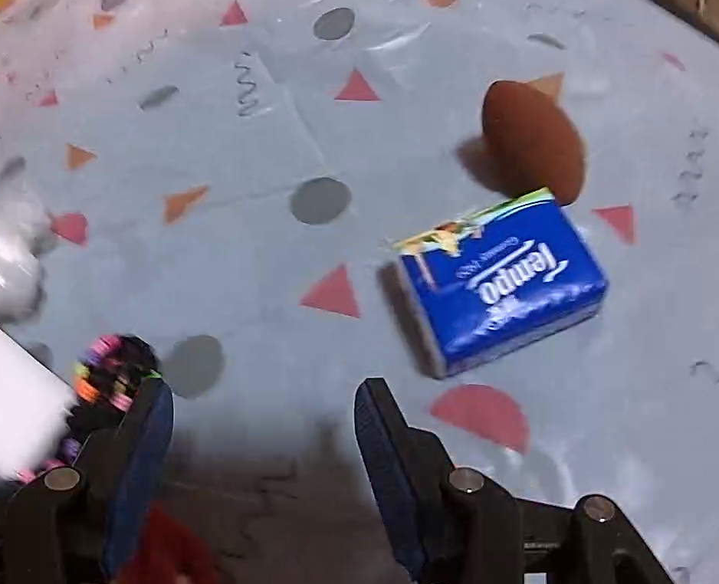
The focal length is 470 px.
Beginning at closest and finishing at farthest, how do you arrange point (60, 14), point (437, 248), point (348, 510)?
point (348, 510) → point (437, 248) → point (60, 14)

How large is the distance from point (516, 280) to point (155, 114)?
0.862 feet

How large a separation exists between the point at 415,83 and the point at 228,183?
0.419 feet

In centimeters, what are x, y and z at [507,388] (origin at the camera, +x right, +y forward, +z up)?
(5.8, 17.3, -3.7)

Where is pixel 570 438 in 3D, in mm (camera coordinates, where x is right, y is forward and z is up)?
(81, 159, -54)

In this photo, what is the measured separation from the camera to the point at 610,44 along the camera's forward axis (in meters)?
0.265

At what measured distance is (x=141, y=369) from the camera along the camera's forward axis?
0.178 meters

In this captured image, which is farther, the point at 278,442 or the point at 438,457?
the point at 278,442

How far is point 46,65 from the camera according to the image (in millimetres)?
346

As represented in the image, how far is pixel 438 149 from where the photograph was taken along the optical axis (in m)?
0.237

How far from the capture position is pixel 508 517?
0.239 feet

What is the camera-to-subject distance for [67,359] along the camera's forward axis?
206 millimetres

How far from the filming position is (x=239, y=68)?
295mm

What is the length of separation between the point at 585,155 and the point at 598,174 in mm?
14

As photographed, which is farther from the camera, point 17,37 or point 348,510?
point 17,37

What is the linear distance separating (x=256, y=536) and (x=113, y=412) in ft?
0.244

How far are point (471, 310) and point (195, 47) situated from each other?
29.7 cm

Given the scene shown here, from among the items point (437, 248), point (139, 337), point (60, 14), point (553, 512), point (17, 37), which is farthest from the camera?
point (17, 37)

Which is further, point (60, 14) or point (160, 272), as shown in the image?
point (60, 14)

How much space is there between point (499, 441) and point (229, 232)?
161mm

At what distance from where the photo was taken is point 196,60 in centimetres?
30.9

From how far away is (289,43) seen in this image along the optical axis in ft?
0.943

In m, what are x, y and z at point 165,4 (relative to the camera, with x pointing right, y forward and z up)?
(-0.157, 0.327, 0.251)
